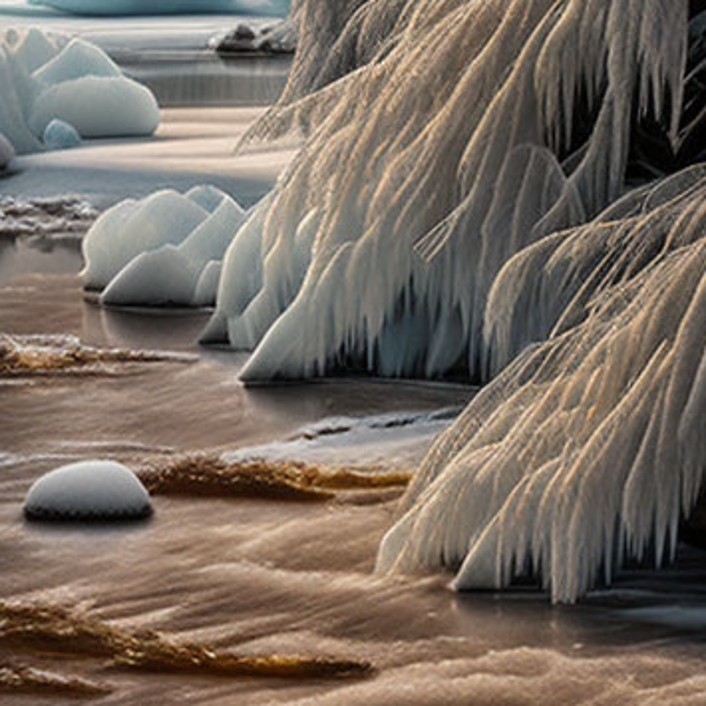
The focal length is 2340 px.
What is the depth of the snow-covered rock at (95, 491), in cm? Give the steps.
Endpoints: (22, 504), (152, 502)
Physical size ≈ 34.9 cm
Size in the image = √((152 − 22)² + (504 − 502)²) = 130 px
Distance = focal length × physical size ÷ size in the image = 2340 × 34.9 ÷ 130 = 628.2 cm
